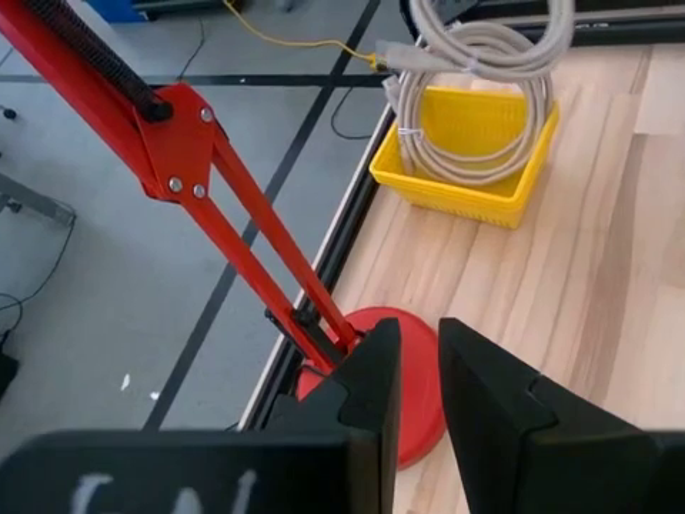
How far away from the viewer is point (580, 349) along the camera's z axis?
361 millimetres

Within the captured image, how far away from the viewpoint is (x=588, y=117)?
450 mm

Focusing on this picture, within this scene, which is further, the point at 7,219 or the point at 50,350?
the point at 7,219

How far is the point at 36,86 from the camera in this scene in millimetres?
3480

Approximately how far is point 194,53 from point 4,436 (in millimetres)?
2102

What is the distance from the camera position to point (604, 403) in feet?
1.104

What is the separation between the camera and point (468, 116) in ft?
1.511

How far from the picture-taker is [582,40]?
490 mm

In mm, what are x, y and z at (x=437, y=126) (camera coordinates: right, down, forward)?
(101, -139, 485)

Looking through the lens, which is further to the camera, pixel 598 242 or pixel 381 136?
pixel 381 136

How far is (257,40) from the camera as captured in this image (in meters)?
2.475

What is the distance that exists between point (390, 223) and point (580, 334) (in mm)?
223

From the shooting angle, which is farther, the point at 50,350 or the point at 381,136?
the point at 50,350

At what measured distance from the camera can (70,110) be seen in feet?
10.088

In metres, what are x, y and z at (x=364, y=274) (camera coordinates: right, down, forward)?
(0.025, 0.019, 0.489)

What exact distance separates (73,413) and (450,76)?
6.324 ft

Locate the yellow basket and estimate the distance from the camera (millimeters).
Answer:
(461, 199), 409 millimeters

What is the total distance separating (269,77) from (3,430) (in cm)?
191.3
